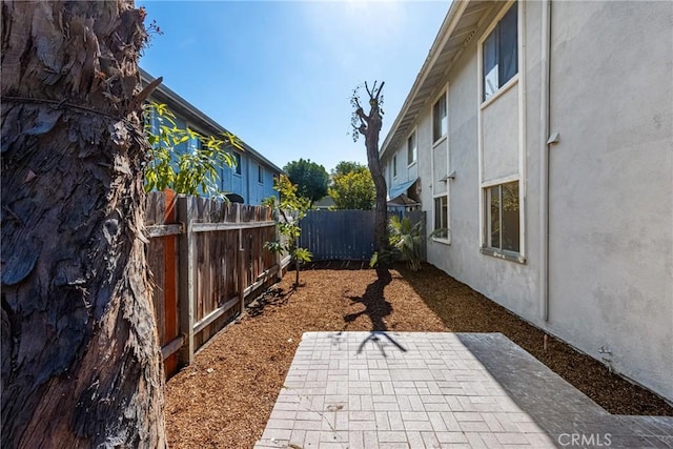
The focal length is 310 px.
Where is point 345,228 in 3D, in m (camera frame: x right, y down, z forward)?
(0.37, 0.17, 12.66)

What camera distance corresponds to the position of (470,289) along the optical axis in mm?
7418

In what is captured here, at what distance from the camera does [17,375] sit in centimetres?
106

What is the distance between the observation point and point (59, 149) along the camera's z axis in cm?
121

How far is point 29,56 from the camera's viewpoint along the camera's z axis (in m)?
1.17

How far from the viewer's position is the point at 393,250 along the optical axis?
1037cm

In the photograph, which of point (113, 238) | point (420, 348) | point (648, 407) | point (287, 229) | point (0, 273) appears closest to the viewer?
point (0, 273)

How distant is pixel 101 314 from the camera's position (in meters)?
1.24

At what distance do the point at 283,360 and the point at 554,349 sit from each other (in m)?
3.63

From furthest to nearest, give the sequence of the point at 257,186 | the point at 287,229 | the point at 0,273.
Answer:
1. the point at 257,186
2. the point at 287,229
3. the point at 0,273

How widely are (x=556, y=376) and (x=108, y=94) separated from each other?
4662 mm

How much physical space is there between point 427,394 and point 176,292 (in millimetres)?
2935

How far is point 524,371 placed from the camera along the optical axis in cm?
357

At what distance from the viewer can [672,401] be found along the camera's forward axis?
2.87m

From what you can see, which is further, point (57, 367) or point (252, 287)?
point (252, 287)

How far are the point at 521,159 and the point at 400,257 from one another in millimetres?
6184

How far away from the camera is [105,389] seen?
49.5 inches

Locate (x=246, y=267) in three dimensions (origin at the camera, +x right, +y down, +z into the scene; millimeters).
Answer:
(-1677, 804, 5723)

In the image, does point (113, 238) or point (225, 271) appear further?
point (225, 271)

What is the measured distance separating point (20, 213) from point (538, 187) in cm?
574

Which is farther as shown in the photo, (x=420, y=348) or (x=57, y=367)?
(x=420, y=348)

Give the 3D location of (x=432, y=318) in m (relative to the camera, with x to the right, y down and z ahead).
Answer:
(1.71, 1.66, 5.44)

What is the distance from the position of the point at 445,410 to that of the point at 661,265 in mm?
2503
